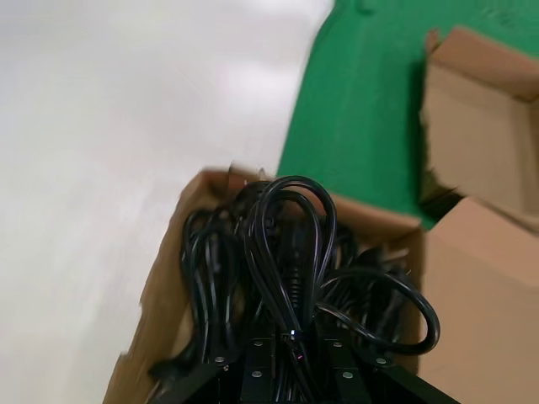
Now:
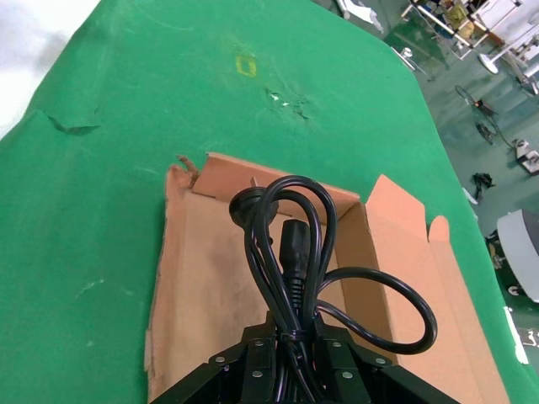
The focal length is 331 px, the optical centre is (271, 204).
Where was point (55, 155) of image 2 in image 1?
[355, 26]
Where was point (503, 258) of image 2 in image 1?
out of view
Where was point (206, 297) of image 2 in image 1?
[438, 120]
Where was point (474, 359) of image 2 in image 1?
out of view
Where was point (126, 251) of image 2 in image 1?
[392, 84]
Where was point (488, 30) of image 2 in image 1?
out of view
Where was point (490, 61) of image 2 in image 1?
out of view
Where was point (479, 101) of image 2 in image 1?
out of view
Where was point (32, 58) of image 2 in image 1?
out of view
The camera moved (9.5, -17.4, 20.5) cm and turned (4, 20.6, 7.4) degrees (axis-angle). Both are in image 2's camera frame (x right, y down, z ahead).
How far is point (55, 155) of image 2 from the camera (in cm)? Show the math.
Match in image 1: (355, 26)
Lens distortion: small
With the camera's turn undone = (355, 26) rotated by (-4, -20.6, -7.4) degrees = (213, 56)
Parallax in x = 213 - 55 = 158 px
Pixels from centre = 213 - 271 = -58 px
Depth = (focal length * move right - pixels from centre * move ahead) / parallax = (331 * 9.5 - (-58) * 20.5) / 158 = (3144.5 - (-1189)) / 158 = 4333.5 / 158 = 27.4 cm
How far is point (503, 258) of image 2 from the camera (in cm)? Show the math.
Match in image 1: out of view, so can't triangulate
Estimated depth ~ 197.0 cm
